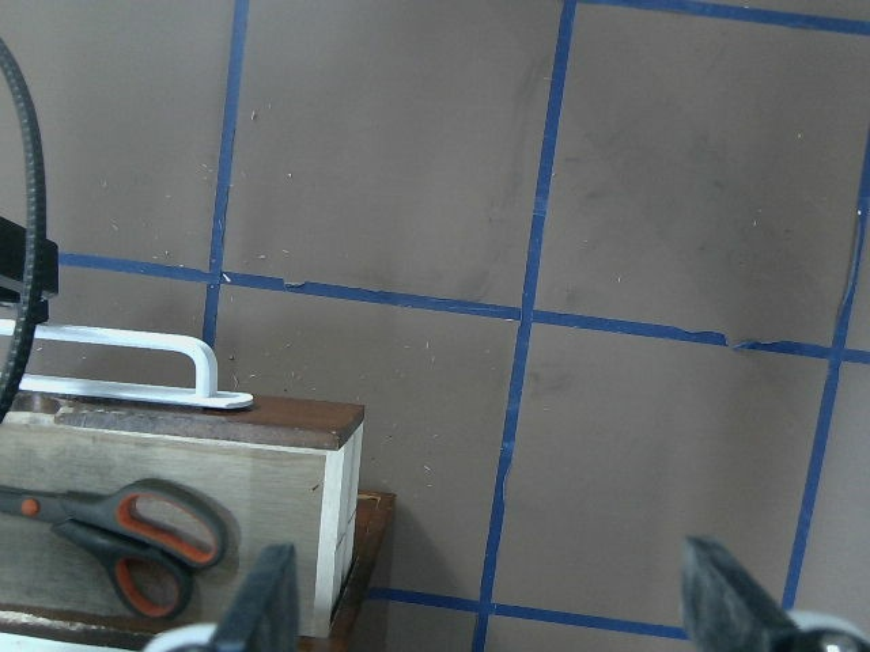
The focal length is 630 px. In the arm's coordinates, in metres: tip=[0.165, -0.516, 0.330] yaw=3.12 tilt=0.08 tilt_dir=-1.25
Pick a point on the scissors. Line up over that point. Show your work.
Scissors: at (152, 533)
Going straight down, the gripper lands at: (469, 390)
Error right in the image ≈ -0.162 m
Error up in the image ≈ -0.046 m
Image right, in the arm's axes = (cos(yaw), sin(yaw)) = (cos(3.12), sin(3.12)) = (-1.000, 0.022)
Image up, in the arm's axes = (-sin(yaw), cos(yaw)) = (-0.022, -1.000)
Move = error right * image right + error up * image up = -0.162 * (-1.000, 0.022) + (-0.046) * (-0.022, -1.000) = (0.163, 0.042) m
Goal = tip + move = (0.165, -0.516) + (0.163, 0.042) = (0.328, -0.474) m
Distance to move = sqrt(0.163^2 + 0.042^2) = 0.168 m
Lined up already (within 0.02 m)? 0.168 >= 0.02, so no
